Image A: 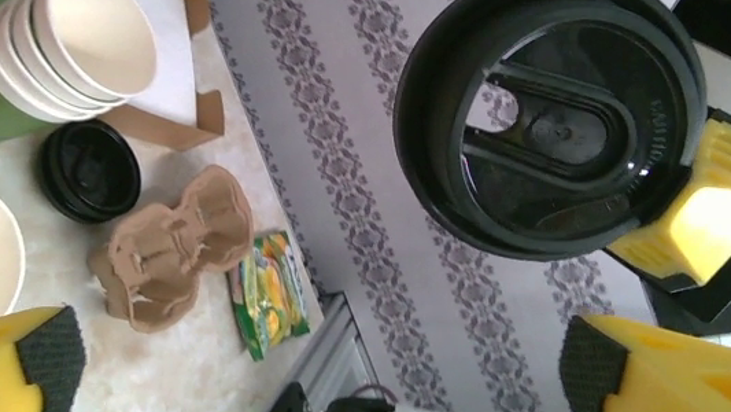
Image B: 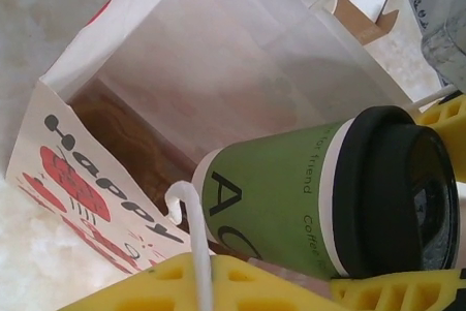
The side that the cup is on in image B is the right.
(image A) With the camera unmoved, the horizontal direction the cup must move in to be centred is right.
